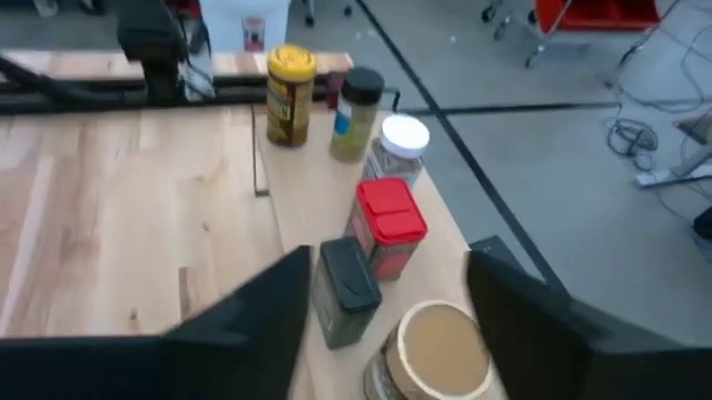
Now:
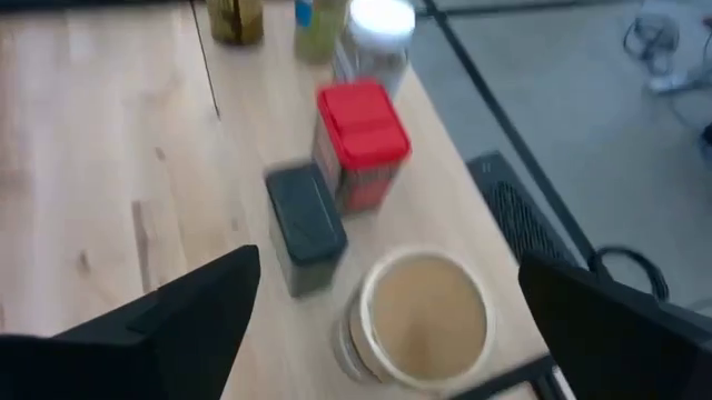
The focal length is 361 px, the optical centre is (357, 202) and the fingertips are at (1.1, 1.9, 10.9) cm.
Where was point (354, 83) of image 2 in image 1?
[383, 180]
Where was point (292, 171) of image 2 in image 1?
[340, 243]
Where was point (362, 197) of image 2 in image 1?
[388, 267]
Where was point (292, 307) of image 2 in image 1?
[328, 356]
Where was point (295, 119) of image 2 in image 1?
[331, 204]
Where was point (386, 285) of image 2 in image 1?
[416, 324]
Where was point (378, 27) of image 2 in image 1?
[403, 141]
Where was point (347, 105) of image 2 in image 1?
[380, 196]
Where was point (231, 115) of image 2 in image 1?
[281, 199]
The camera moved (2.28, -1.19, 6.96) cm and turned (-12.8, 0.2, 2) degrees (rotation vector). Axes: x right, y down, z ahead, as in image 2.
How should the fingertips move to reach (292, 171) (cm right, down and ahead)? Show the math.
Same point in image 1: (340, 243)
Lens distortion: small
With the camera's turn undone = (340, 243) rotated by (12.8, -0.2, -2) degrees = (339, 163)
Shift in x = 339 - 292 = 47 px
Pixels from centre = 339 - 357 = -18 px
Depth = (focal length * move right - pixels from centre * move ahead) / shift = (361 * 2.28 - (-18) * 6.96) / 47 = (823.08 - (-125.28)) / 47 = 948.36 / 47 = 20.2 cm
Right of the camera = (x - centre x) * depth / focal length = (292 - 357) * 20.2 / 361 = -3.6 cm
Down from the camera = (y - centre y) * depth / focal length = (171 - 202) * 20.2 / 361 = -1.7 cm
From the fingertips = (right, down, depth) - fingertips = (-3.6, -1.7, 20.2) - (1.1, 1.9, 10.9) = (-4.7, -3.6, 9.3) cm
Between the fingers? no
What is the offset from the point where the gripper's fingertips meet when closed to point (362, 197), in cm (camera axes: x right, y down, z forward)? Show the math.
Same point in image 1: (388, 267)
Lens distortion: small
With the camera's turn undone = (388, 267) rotated by (12.8, -0.2, -2) degrees = (387, 185)
Shift in x = 387 - 362 = 25 px
Pixels from centre = 387 - 357 = 30 px
Depth = (focal length * move right - pixels from centre * move ahead) / shift = (361 * 2.28 - 30 * 6.96) / 25 = (823.08 - 208.8) / 25 = 614.28 / 25 = 24.6 cm
Right of the camera = (x - centre x) * depth / focal length = (362 - 357) * 24.6 / 361 = 0.3 cm
Down from the camera = (y - centre y) * depth / focal length = (197 - 202) * 24.6 / 361 = -0.3 cm
From the fingertips = (right, down, depth) - fingertips = (0.3, -0.3, 24.6) - (1.1, 1.9, 10.9) = (-0.8, -2.2, 13.7) cm
Between the fingers? no
